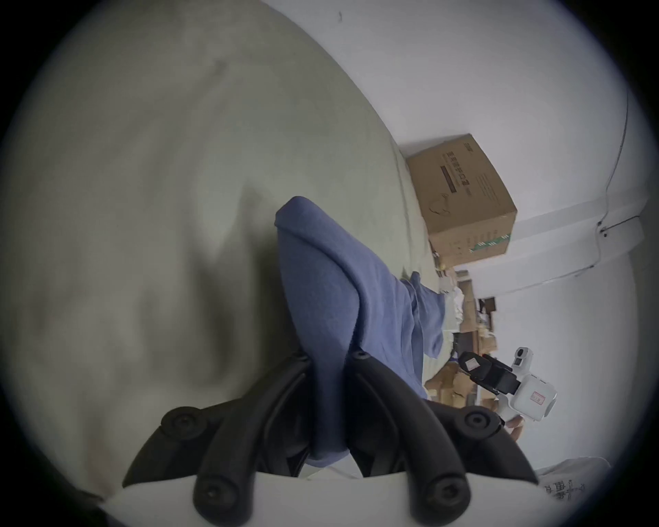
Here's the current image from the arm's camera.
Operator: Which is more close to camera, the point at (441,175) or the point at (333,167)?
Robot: the point at (333,167)
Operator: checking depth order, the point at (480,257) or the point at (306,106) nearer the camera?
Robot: the point at (306,106)
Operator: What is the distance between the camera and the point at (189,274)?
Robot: 87 millimeters
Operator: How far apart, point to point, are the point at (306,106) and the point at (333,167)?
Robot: 111 millimeters
